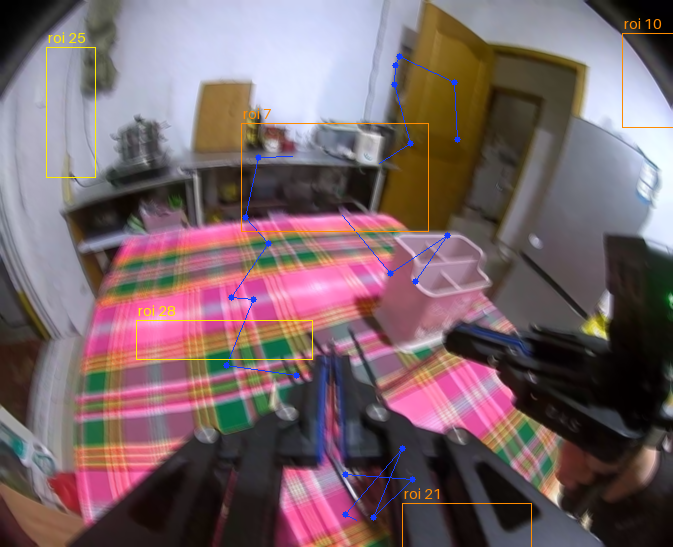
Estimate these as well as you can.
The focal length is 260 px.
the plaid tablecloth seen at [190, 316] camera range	0.350 m
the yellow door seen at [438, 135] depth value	1.423 m
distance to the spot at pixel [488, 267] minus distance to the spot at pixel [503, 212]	-0.374 m
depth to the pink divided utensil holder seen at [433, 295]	0.301 m
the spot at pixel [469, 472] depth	0.049 m
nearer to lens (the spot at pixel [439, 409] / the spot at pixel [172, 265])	the spot at pixel [439, 409]
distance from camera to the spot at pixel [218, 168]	1.245 m
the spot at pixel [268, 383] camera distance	0.297 m
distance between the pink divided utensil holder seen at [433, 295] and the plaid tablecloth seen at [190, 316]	0.347 m
